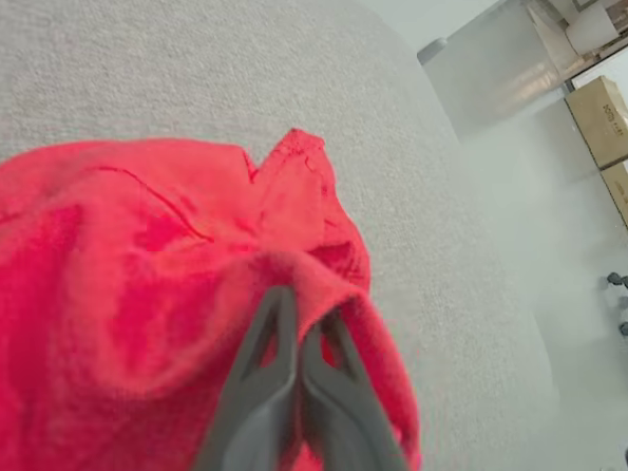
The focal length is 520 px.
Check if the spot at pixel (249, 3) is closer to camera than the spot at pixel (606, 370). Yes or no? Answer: Yes.
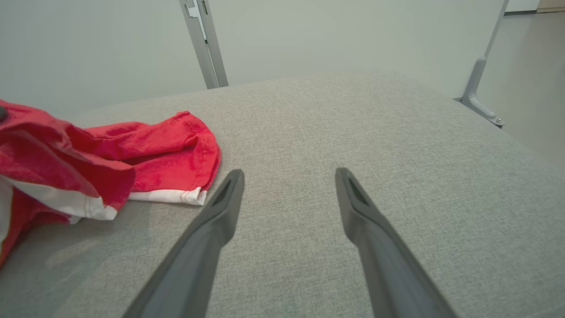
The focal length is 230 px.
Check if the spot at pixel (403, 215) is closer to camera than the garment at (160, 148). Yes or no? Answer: Yes.
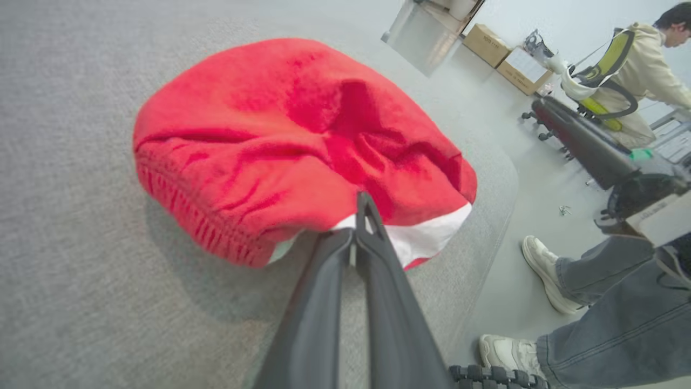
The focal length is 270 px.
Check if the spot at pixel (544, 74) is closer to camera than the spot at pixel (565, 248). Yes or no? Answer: No.
